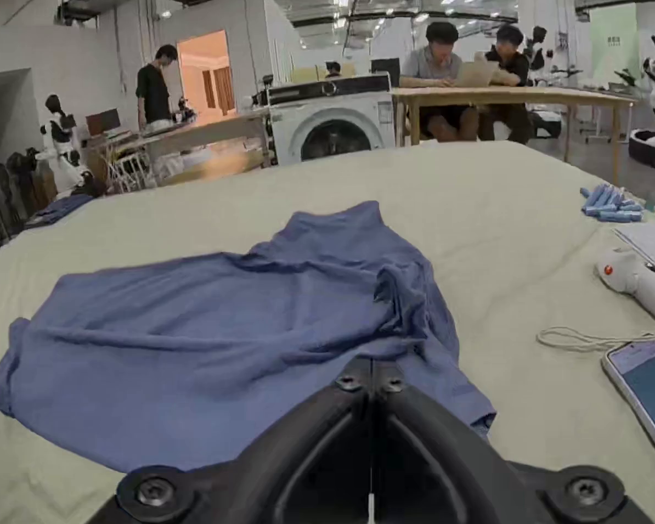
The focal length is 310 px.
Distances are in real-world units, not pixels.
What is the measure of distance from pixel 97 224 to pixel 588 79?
5704 millimetres

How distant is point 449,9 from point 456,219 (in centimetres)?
898.2

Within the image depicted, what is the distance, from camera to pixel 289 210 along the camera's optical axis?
2.071 feet

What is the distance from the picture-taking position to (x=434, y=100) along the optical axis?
1308mm

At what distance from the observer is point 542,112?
3069 millimetres

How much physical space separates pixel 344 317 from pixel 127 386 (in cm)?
24.3

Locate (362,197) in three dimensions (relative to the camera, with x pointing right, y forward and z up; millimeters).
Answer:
(71, 631, 132)

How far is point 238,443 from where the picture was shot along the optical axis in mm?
217

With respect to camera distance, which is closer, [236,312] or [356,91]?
[236,312]

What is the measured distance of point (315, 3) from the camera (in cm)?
614.6

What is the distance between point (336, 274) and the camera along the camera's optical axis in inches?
14.55

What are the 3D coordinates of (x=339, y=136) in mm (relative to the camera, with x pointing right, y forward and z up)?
(48, 1428, 603)

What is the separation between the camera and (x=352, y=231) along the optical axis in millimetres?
459

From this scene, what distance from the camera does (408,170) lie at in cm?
76.0

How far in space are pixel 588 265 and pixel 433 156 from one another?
627mm

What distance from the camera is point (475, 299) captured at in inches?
12.43

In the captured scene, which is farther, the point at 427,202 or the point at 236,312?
the point at 427,202

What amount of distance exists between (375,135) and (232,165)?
952 mm

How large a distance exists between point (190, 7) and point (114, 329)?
7017mm

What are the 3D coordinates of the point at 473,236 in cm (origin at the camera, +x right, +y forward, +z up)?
(21.9, 43.3, 3.6)

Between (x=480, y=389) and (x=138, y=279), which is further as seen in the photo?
(x=138, y=279)

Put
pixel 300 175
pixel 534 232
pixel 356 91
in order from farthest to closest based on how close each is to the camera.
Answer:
pixel 356 91, pixel 300 175, pixel 534 232

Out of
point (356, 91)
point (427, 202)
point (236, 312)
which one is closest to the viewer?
point (236, 312)
